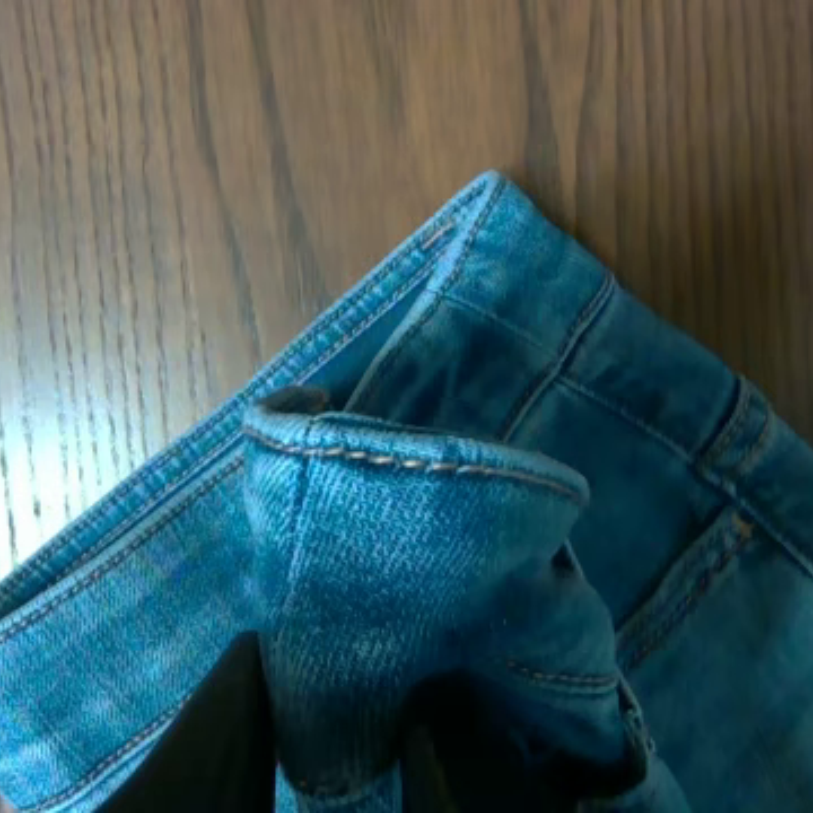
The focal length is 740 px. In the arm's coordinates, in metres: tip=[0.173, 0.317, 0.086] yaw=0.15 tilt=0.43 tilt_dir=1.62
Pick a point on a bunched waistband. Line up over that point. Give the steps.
Bunched waistband: at (416, 464)
Going straight down, the gripper lands at: (324, 667)
Error right in the picture ≈ 0.008 m
Error up in the picture ≈ 0.029 m
Picture right, in the arm's axes = (cos(yaw), sin(yaw)) = (cos(0.15), sin(0.15)) = (0.989, 0.149)
Picture up, in the arm's axes = (-sin(yaw), cos(yaw)) = (-0.149, 0.989)
Move = error right × picture right + error up × picture up = 0.008 × (0.989, 0.149) + 0.029 × (-0.149, 0.989) = (0.004, 0.030) m
Goal = tip + move = (0.173, 0.317) + (0.004, 0.030) = (0.177, 0.347) m
Length of the move = √(0.004² + 0.030²) = 0.030 m
Lined up before the move (within 0.02 m)? 0.030 ≥ 0.02, so no
